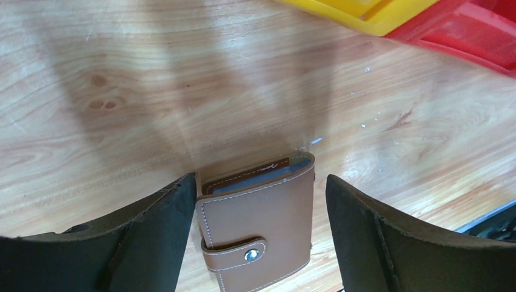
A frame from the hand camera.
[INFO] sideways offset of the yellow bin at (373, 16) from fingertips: Right: 0.05 m
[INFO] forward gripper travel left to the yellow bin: 0.03 m
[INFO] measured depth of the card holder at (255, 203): 0.16 m
